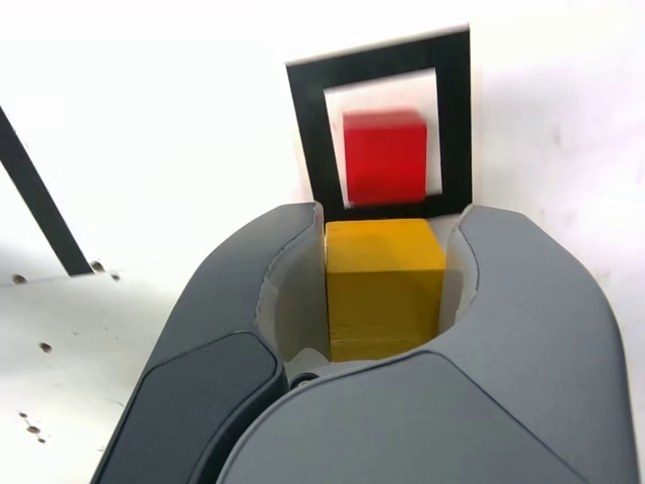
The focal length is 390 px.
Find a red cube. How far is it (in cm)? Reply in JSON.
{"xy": [386, 141], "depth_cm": 19.4}
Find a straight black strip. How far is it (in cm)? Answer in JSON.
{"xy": [16, 161], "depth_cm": 24.7}
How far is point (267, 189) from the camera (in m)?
0.25
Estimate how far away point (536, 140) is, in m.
0.23
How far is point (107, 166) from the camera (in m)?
0.25
